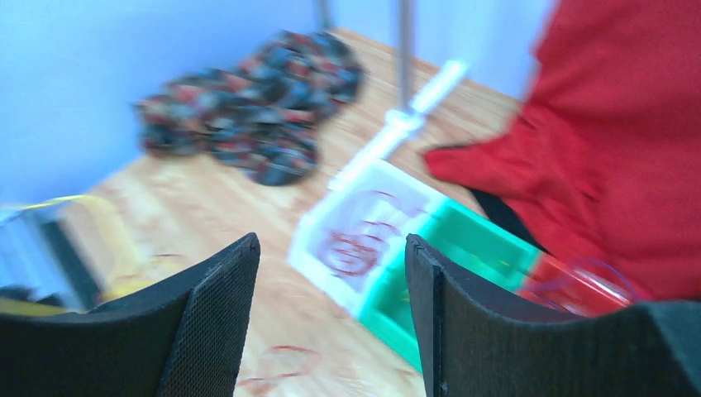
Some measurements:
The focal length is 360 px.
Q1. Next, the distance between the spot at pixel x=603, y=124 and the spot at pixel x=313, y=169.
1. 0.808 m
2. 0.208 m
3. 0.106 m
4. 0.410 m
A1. 4.

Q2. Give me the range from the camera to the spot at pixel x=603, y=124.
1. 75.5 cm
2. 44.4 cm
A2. 2.

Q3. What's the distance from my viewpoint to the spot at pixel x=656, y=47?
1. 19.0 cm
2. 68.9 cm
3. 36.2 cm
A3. 3.

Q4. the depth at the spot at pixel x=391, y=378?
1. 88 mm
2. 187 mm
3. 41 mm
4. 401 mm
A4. 4.

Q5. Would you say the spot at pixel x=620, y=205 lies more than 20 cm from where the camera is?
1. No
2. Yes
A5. 2.

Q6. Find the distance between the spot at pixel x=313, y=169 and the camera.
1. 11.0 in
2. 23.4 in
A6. 2.

